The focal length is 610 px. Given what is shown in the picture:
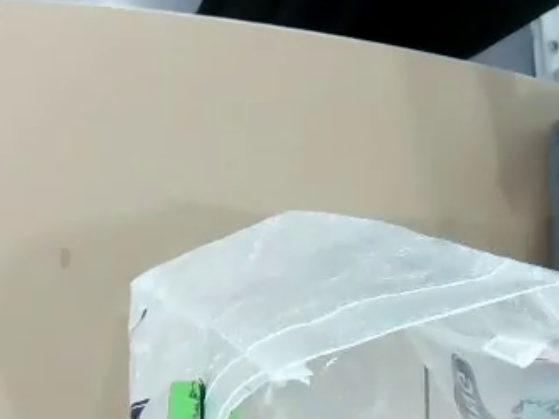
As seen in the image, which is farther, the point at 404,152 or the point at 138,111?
the point at 404,152

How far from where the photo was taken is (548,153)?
61.1 centimetres

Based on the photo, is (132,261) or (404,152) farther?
(404,152)

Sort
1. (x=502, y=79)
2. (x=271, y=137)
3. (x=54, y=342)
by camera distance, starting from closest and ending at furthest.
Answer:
(x=54, y=342) → (x=271, y=137) → (x=502, y=79)

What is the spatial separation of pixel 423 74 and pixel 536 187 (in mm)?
171

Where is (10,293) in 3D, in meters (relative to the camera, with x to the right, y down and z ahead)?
(-0.179, 0.055, 0.379)

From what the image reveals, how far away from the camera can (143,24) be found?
442 mm

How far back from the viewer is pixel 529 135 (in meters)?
0.603

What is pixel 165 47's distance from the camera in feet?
1.468

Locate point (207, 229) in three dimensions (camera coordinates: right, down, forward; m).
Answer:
(-0.052, 0.015, 0.443)

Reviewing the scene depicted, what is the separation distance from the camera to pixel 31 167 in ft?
1.295

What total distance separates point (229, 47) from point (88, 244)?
0.189 meters

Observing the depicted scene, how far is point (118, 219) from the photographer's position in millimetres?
417

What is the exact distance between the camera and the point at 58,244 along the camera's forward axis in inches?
15.61

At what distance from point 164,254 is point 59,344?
0.097 metres

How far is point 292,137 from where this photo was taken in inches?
19.01

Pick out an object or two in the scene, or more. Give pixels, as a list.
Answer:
- plastic bag [438, 371]
